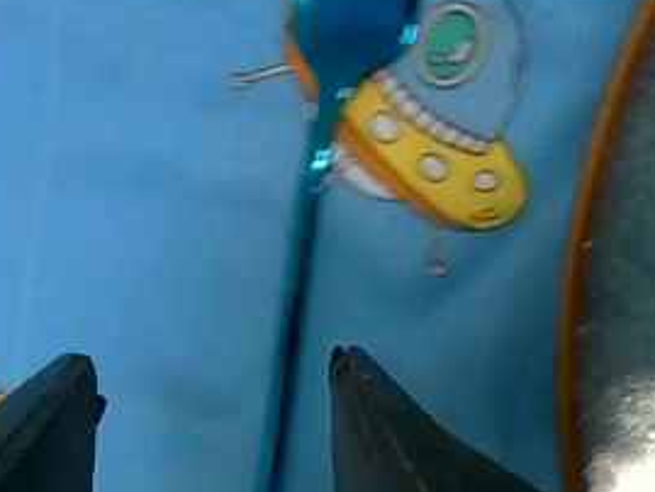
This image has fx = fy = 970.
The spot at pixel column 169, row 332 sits 0.180m from the camera.
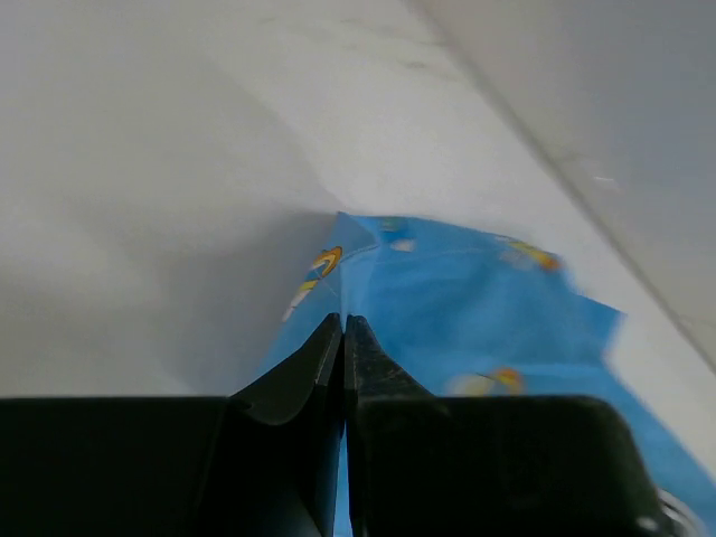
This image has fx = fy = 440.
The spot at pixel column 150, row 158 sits 0.197m from the camera.
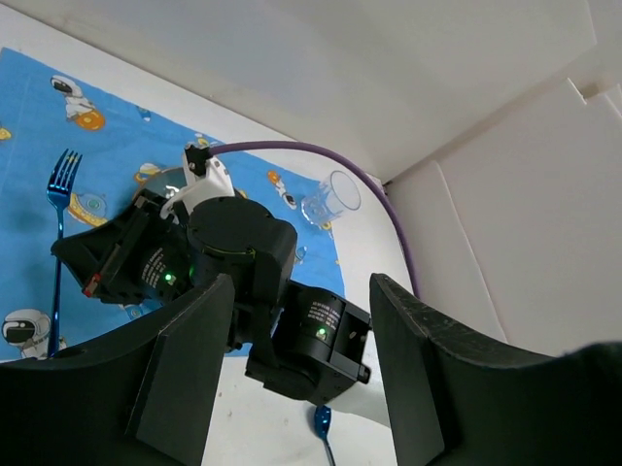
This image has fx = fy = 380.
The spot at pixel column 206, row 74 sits 0.625m from the camera.
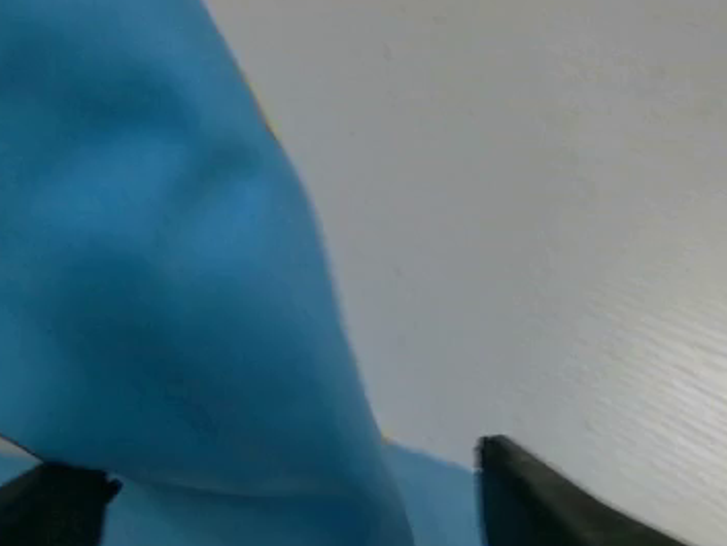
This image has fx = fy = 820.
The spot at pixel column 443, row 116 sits 0.293m from the camera.
